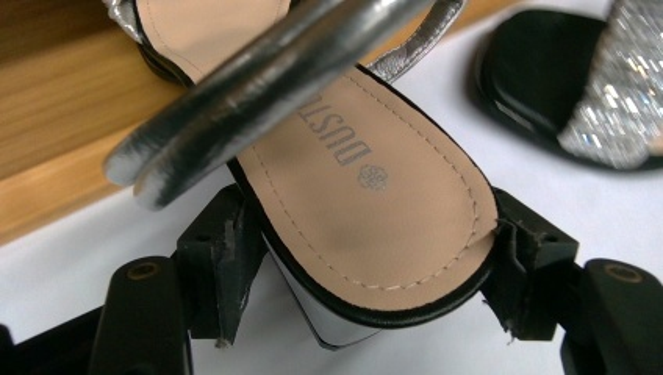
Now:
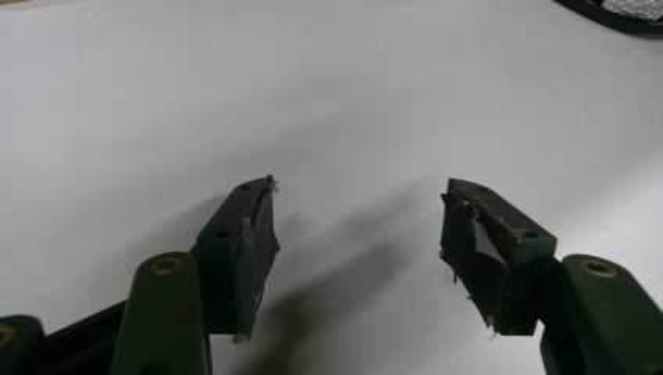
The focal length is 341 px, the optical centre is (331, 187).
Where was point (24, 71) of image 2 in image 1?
out of view
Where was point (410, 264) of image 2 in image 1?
out of view
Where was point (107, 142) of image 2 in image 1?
out of view
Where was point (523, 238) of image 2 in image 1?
on the gripper
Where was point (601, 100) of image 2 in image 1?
hidden
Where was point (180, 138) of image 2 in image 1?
out of view
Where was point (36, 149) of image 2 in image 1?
out of view
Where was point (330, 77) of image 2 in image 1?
hidden
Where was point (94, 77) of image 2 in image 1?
out of view
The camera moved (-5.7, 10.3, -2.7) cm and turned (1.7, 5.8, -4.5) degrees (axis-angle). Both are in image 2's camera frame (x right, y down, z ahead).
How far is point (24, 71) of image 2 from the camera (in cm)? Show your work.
Match in image 1: out of view, so can't triangulate
Estimated depth ≈ 12.1 cm
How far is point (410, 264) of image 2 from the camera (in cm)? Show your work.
Match in image 1: out of view, so can't triangulate
Estimated depth ≈ 12.5 cm
